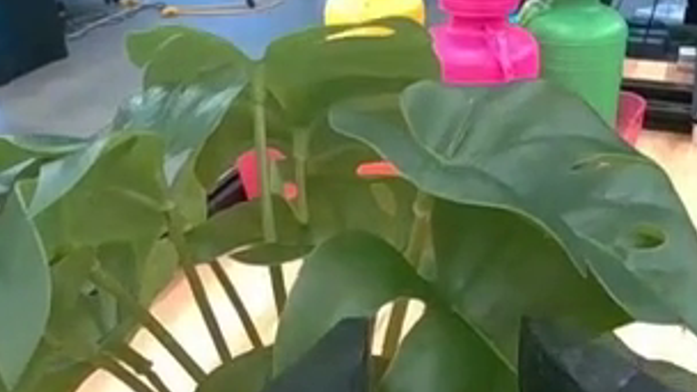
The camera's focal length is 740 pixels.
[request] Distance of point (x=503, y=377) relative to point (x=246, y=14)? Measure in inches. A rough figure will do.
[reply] 170 inches
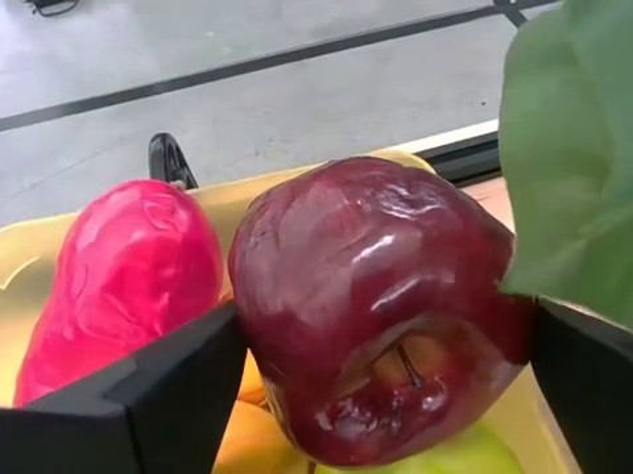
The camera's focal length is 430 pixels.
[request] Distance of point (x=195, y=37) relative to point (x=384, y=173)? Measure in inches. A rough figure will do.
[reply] 83 inches
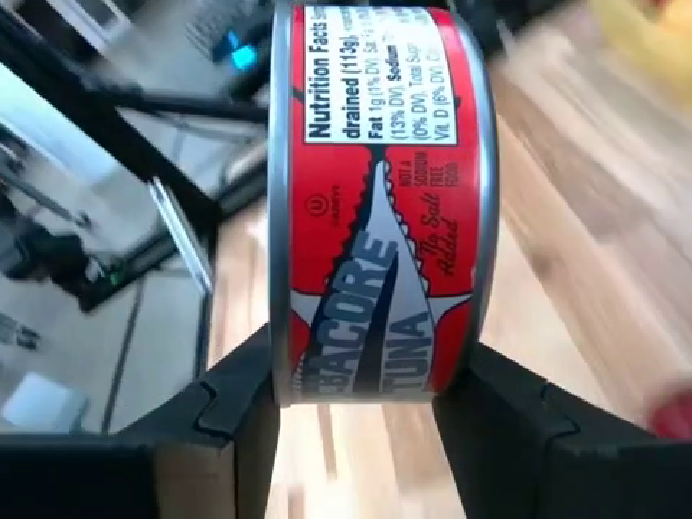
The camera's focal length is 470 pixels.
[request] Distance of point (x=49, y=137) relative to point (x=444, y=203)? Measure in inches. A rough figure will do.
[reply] 171 inches
